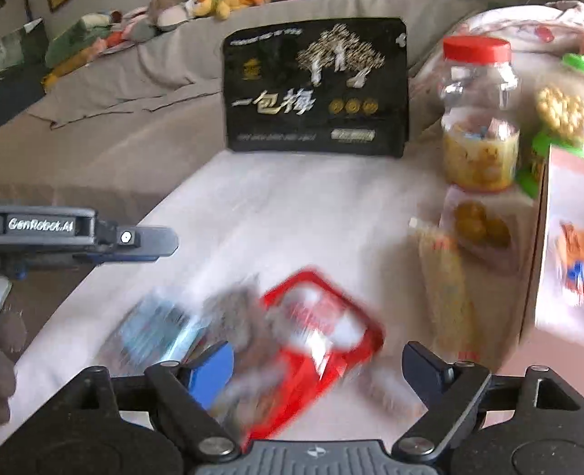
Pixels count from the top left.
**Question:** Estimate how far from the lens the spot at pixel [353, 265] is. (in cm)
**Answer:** The camera is 25.4 cm from the spot at pixel [353, 265].

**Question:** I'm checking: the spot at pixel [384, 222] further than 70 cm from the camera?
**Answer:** no

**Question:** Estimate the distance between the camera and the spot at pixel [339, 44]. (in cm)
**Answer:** I'd say 33.9 cm.

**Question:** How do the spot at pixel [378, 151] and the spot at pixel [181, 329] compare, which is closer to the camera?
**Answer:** It's the spot at pixel [181, 329].

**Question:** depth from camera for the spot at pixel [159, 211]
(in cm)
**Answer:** I'd estimate 37.7 cm.

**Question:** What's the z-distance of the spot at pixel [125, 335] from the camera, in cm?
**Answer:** The camera is 22.8 cm from the spot at pixel [125, 335].

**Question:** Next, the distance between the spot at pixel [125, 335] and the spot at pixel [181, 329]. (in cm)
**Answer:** Just about 5.7 cm.

